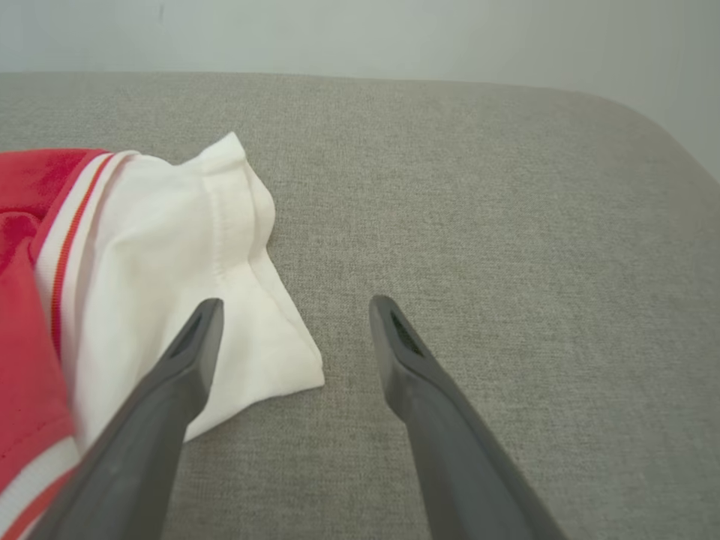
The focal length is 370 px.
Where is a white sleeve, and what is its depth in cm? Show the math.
Position in the image: (190, 254)
Endpoints: (62, 313), (277, 274)
Apparent size = √((277 − 62)² + (313 − 274)²) = 219 px
Actual size ≈ 8.0 cm
Distance from the camera = focal length × actual size ÷ apparent size = 370 × 8.0 ÷ 219 = 13.5 cm
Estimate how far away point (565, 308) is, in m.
0.161
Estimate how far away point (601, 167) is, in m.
0.233
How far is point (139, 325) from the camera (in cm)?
12.5
